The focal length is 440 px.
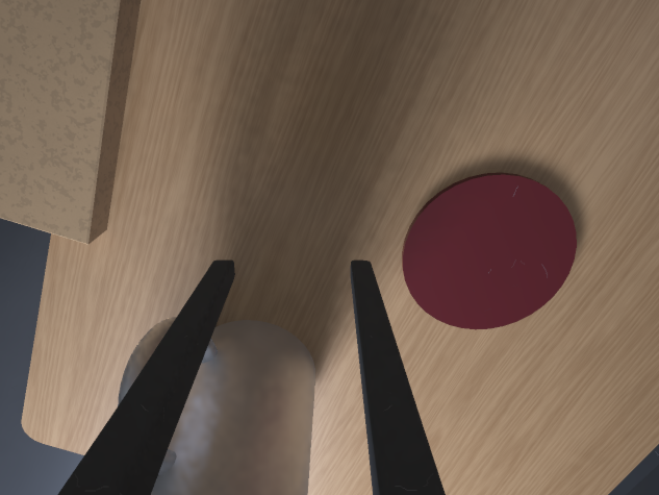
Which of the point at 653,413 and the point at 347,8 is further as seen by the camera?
the point at 653,413

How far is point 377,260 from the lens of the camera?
233mm

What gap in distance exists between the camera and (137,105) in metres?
0.203

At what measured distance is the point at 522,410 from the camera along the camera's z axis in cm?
27.4

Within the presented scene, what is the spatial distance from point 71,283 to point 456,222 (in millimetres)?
207

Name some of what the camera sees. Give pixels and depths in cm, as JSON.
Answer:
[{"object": "coaster", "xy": [488, 250], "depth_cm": 22.5}, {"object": "box", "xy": [61, 108], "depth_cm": 18.4}, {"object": "mug", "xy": [238, 415], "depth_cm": 18.7}]

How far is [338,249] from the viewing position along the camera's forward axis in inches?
9.09

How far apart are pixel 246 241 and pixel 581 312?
18.6 centimetres

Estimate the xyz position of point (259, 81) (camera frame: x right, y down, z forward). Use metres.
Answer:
(-0.031, -0.074, 0.198)

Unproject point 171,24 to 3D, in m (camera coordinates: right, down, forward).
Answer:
(-0.067, -0.095, 0.189)

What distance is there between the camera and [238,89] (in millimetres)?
199

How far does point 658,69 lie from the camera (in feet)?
0.631

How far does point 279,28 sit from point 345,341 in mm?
164

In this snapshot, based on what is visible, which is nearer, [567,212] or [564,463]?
[567,212]

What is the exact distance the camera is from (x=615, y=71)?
0.633ft

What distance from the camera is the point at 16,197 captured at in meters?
0.201

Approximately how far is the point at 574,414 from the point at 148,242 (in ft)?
0.887

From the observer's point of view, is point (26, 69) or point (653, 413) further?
point (653, 413)
